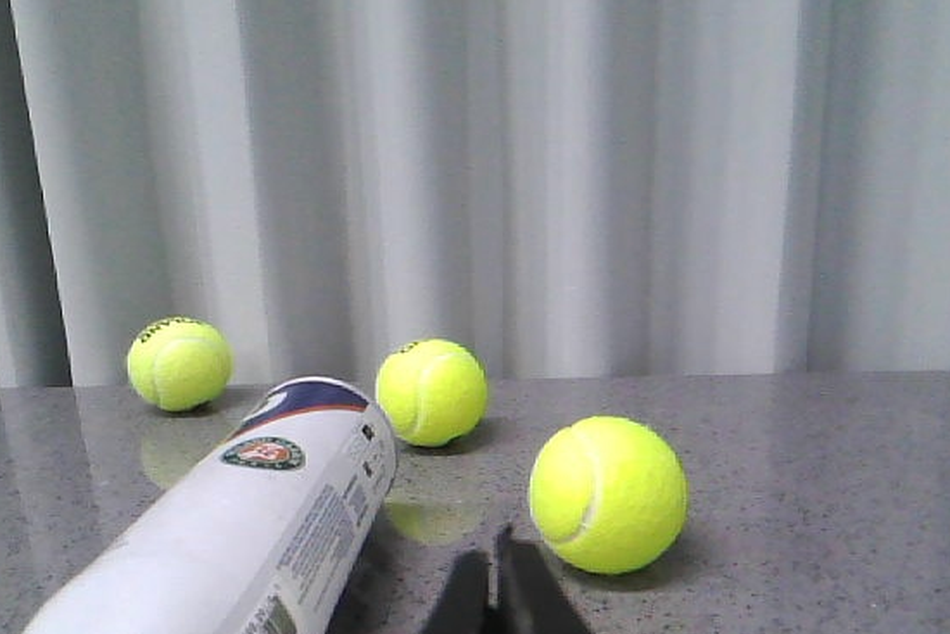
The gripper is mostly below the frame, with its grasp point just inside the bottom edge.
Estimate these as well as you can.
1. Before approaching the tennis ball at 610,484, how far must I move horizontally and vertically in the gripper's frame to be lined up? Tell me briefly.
Go 45 millimetres right and 85 millimetres down.
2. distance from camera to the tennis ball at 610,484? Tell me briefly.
333 millimetres from the camera.
